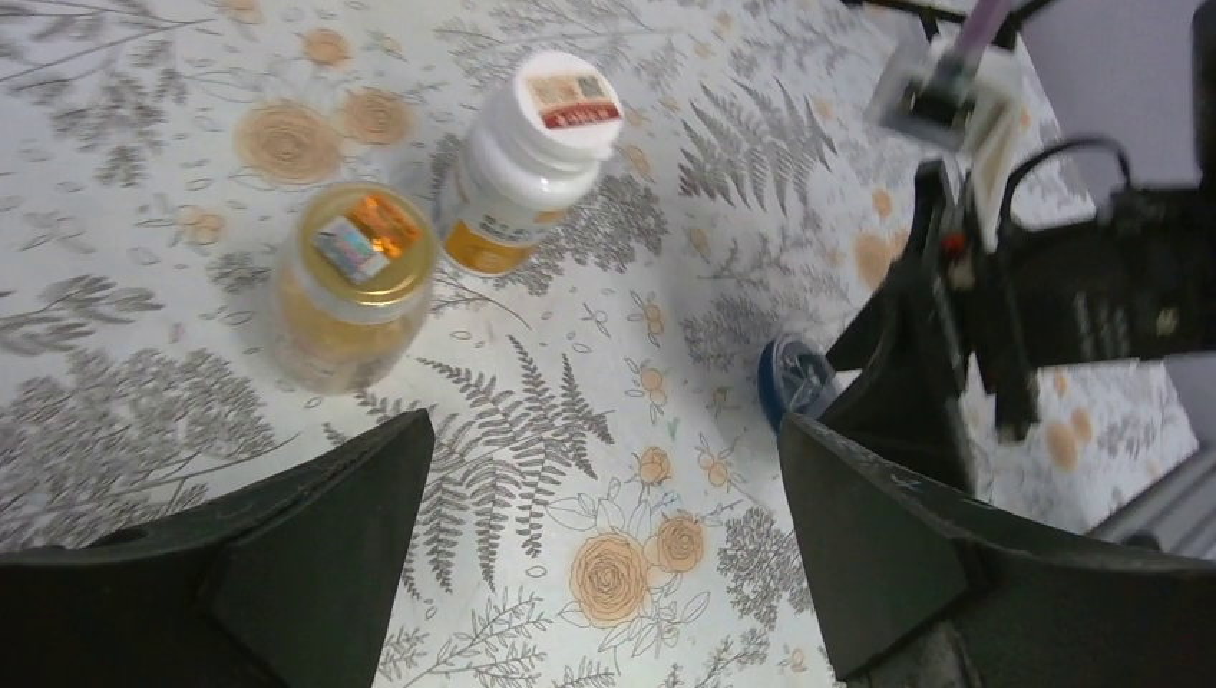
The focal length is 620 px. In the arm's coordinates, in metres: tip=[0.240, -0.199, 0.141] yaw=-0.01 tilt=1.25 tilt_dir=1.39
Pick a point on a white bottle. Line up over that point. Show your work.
White bottle: at (547, 125)
Where the gripper would land: (460, 486)
Offset right in the image ≈ -0.009 m, ignoring height (the point only appears right of the landing spot because of the viewpoint)
Offset up in the image ≈ 0.103 m
Image right, in the arm's axes = (cos(yaw), sin(yaw)) = (cos(-0.01), sin(-0.01)) = (1.000, -0.010)
Image up, in the arm's axes = (-sin(yaw), cos(yaw)) = (0.010, 1.000)
Move = offset right * image right + offset up * image up = -0.009 * (1.000, -0.010) + 0.103 * (0.010, 1.000) = (-0.008, 0.103) m
Target = tip + move = (0.240, -0.199) + (-0.008, 0.103) = (0.232, -0.096) m
Length of the move = sqrt((-0.008)^2 + 0.103^2) = 0.103 m
Lined up already (within 0.02 m)? 0.103 >= 0.02, so no
